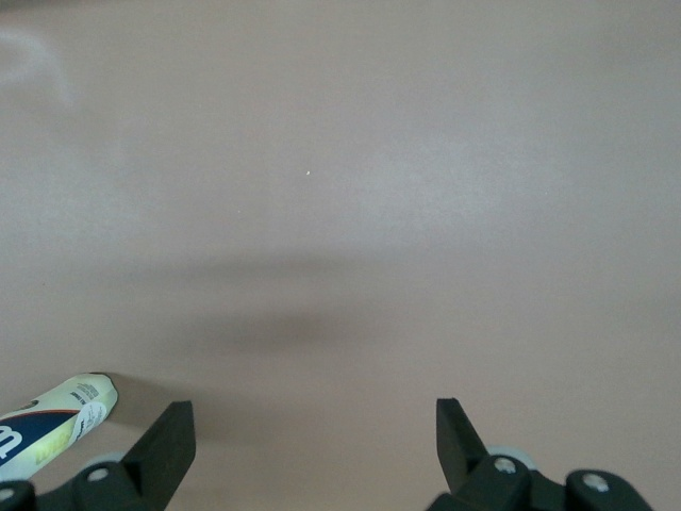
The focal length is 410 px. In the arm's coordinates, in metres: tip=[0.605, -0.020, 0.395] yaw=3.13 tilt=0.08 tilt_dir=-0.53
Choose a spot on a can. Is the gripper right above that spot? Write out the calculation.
Can: at (48, 426)
Spot straight below the gripper: (354, 279)
Error right in the image ~ -0.333 m
Error up in the image ~ -0.144 m
Image right, in the arm's axes = (cos(yaw), sin(yaw)) = (cos(3.13), sin(3.13)) = (-1.000, 0.012)
Image up, in the arm's axes = (-sin(yaw), cos(yaw)) = (-0.012, -1.000)
Move = error right * image right + error up * image up = -0.333 * (-1.000, 0.012) + (-0.144) * (-0.012, -1.000) = (0.335, 0.140) m
Target = tip + move = (0.605, -0.020) + (0.335, 0.140) = (0.940, 0.120) m
Distance to move = sqrt(0.335**2 + 0.140**2) = 0.363 m
Lined up (within 0.02 m)? 0.363 >= 0.02, so no
